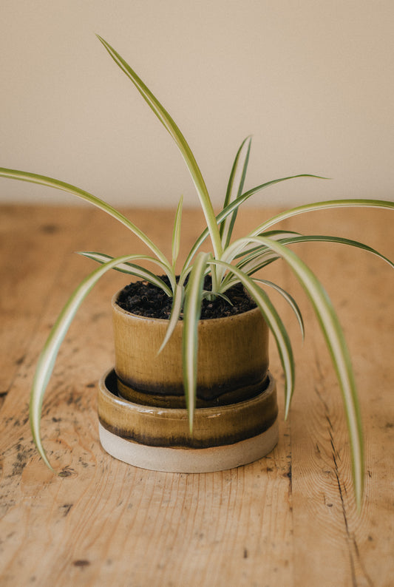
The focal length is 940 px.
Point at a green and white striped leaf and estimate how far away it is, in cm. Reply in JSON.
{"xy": [335, 352], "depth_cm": 60.5}
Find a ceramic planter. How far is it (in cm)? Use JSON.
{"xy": [162, 401], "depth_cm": 72.7}
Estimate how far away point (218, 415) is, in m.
0.717
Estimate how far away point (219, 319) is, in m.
0.707
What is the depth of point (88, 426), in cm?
82.0
